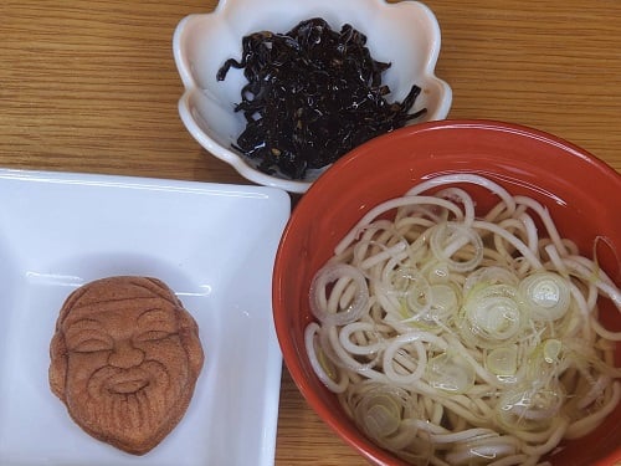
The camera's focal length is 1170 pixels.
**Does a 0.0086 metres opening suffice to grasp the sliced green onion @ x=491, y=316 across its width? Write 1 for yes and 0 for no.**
0

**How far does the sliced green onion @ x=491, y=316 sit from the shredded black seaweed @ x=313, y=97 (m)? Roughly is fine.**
0.10

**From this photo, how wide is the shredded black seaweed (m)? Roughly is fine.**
0.06

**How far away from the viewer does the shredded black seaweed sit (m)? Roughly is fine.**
0.39

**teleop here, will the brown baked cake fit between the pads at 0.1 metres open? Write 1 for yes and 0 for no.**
1

